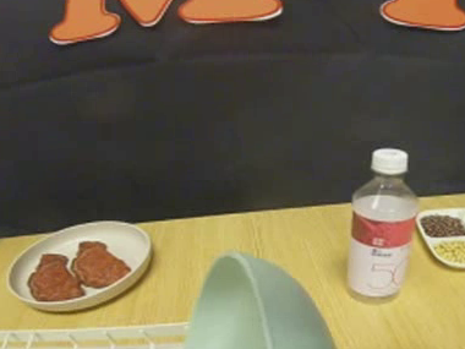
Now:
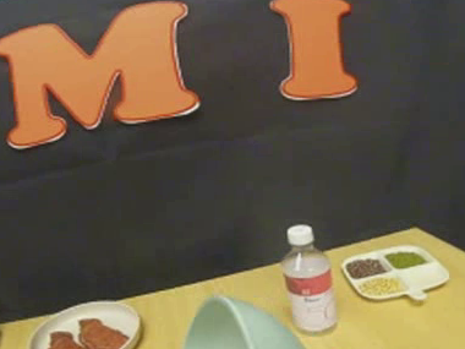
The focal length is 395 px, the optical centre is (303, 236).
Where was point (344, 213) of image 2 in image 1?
[427, 160]
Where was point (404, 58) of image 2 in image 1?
out of view
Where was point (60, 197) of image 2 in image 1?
[98, 98]
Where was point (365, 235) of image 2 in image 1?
[445, 190]
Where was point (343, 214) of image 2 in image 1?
[425, 161]
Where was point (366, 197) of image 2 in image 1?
[454, 150]
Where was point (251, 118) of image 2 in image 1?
[340, 35]
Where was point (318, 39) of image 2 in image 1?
out of view
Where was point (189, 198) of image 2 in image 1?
[250, 116]
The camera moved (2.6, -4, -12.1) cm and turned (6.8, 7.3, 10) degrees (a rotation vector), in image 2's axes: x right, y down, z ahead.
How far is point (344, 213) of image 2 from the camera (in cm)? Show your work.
In image 1: (427, 160)
Lens distortion: too large to triangulate
Depth: about 83.5 cm
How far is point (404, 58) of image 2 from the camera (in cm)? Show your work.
In image 1: out of view, so can't triangulate
Depth: about 73.5 cm
